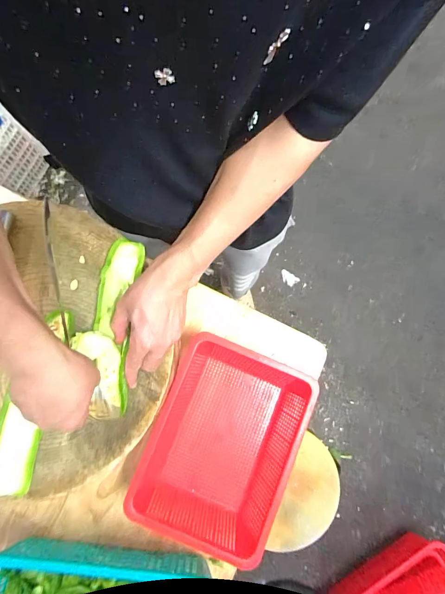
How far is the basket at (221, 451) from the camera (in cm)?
53.0
